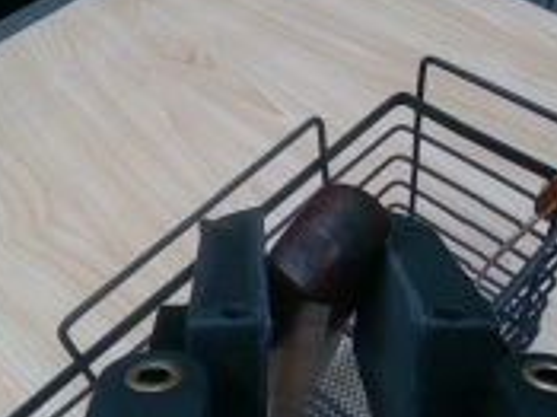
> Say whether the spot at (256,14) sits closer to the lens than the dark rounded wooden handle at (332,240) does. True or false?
False.
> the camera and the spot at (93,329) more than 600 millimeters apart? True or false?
False.
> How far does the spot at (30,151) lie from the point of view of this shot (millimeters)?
It's roughly 465 millimeters from the lens.
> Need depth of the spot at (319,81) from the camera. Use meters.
The depth is 0.477 meters.
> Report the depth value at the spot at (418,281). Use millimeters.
Estimated at 85 millimeters.
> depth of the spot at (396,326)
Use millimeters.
About 85 millimeters from the camera.
